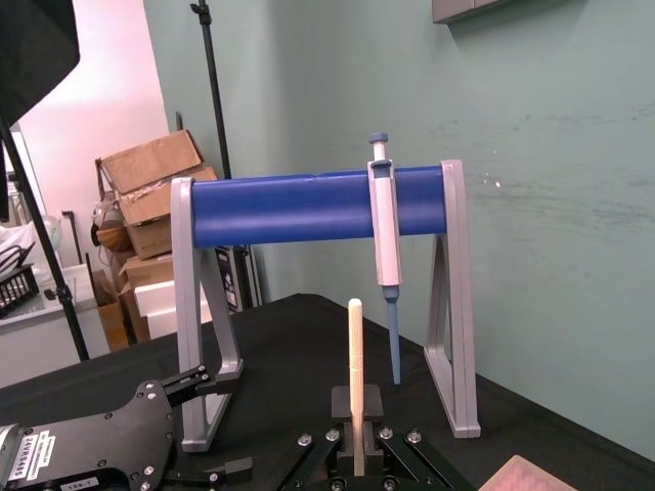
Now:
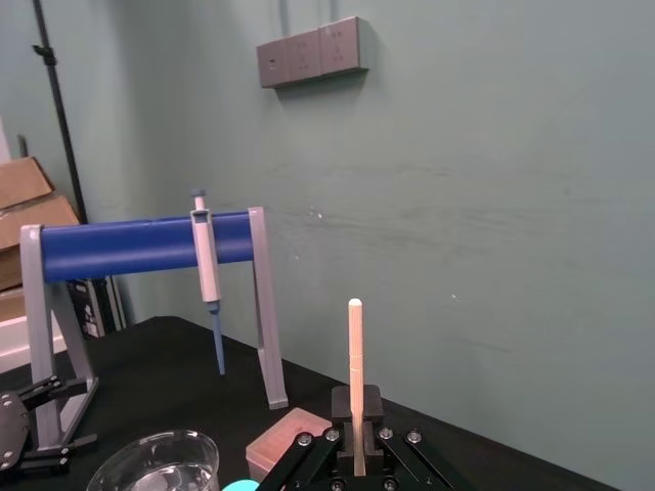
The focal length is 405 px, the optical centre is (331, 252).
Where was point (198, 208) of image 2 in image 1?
[377, 158]
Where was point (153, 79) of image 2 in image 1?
[300, 36]
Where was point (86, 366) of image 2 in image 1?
[231, 345]
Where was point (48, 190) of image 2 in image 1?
[198, 162]
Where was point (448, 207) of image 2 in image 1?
out of view
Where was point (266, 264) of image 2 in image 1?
[463, 238]
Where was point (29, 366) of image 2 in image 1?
[175, 336]
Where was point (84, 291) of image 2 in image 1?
[225, 259]
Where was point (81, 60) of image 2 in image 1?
[231, 29]
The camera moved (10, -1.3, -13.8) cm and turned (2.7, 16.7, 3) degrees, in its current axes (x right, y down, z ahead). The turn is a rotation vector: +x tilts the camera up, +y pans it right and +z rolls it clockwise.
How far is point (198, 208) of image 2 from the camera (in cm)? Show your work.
In image 1: (377, 158)
Lens distortion: small
Without the rotation = (377, 158) rotated by (-2.7, -16.7, -3) degrees = (254, 178)
Disparity in x = 254 - 198 = 56 px
Pixels from centre = 254 - 331 = -77 px
Depth = (focal length × move right - pixels from centre × move ahead) / disparity = (405 × 10 - (-77) × (-13.8)) / 56 = (4050 - 1062.6) / 56 = 2987.4 / 56 = 53.3 cm
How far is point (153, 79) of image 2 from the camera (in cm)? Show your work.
In image 1: (300, 36)
Lens distortion: small
Without the rotation = (300, 36) rotated by (-2.7, -16.7, -3) degrees = (166, 51)
Disparity in y = 51 - 79 = -28 px
Pixels from centre = 51 - 252 = -201 px
Depth = (focal length × move down - pixels from centre × move ahead) / disparity = (405 × (-1.3) - (-201) × (-13.8)) / (-28) = (-526.5 - 2773.8) / (-28) = -3300.3 / (-28) = 117.9 cm
